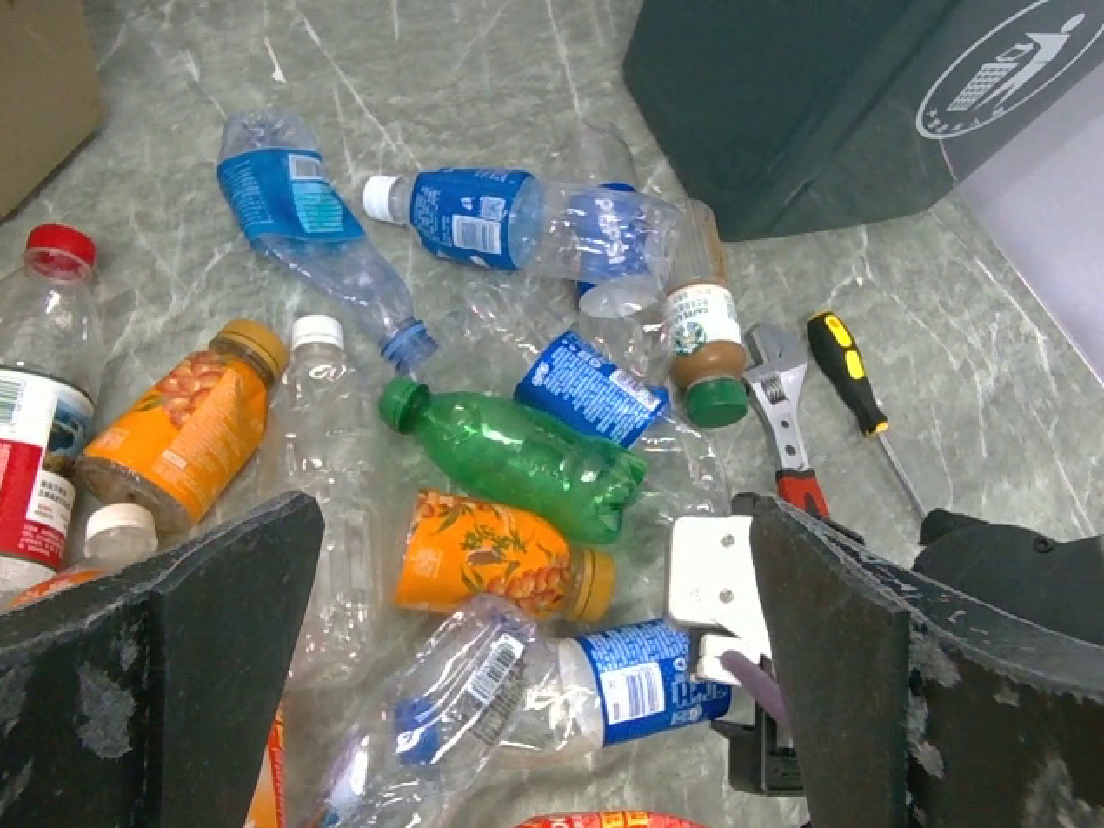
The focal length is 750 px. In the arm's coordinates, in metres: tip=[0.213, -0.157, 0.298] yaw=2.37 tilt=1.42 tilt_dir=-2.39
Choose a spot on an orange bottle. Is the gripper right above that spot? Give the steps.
Orange bottle: at (162, 461)
Spot straight below the gripper: (388, 710)
Error right in the picture ~ -0.122 m
Error up in the picture ~ 0.099 m
Picture right, in the arm's axes = (cos(yaw), sin(yaw)) = (cos(2.37), sin(2.37)) = (-0.717, 0.697)
Picture up, in the arm's axes = (-sin(yaw), cos(yaw)) = (-0.697, -0.717)
Move = error right * picture right + error up * picture up = -0.122 * (-0.717, 0.697) + 0.099 * (-0.697, -0.717) = (0.018, -0.156) m
Target = tip + move = (0.213, -0.157) + (0.018, -0.156) = (0.231, -0.313) m
Length of the move = sqrt(0.018**2 + (-0.156)**2) = 0.157 m
Lined up (within 0.02 m)? 0.157 >= 0.02, so no
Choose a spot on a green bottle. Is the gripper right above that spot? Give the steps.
Green bottle: at (517, 456)
Spot straight below the gripper: (388, 710)
Error right in the picture ~ 0.051 m
Error up in the picture ~ 0.134 m
Picture right, in the arm's axes = (cos(yaw), sin(yaw)) = (cos(2.37), sin(2.37)) = (-0.717, 0.697)
Picture up, in the arm's axes = (-sin(yaw), cos(yaw)) = (-0.697, -0.717)
Move = error right * picture right + error up * picture up = 0.051 * (-0.717, 0.697) + 0.134 * (-0.697, -0.717) = (-0.130, -0.061) m
Target = tip + move = (0.213, -0.157) + (-0.130, -0.061) = (0.083, -0.218) m
Length of the move = sqrt((-0.130)**2 + (-0.061)**2) = 0.144 m
Lined up (within 0.02 m)? 0.144 >= 0.02, so no
